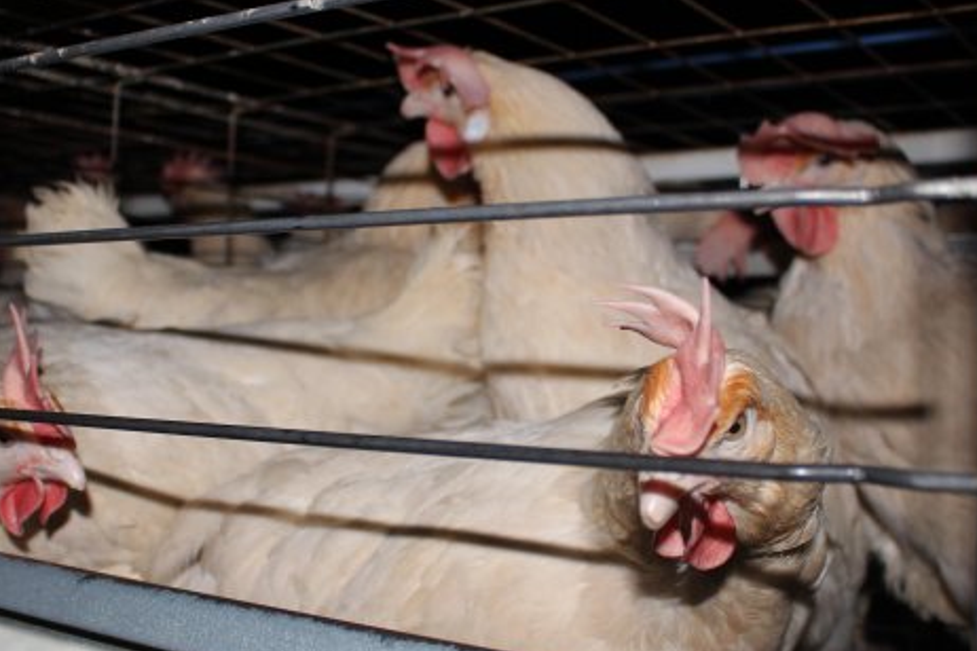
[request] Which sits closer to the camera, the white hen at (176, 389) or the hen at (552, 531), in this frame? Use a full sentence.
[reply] Of the hen at (552, 531) and the white hen at (176, 389), the one nearer the lens is the hen.
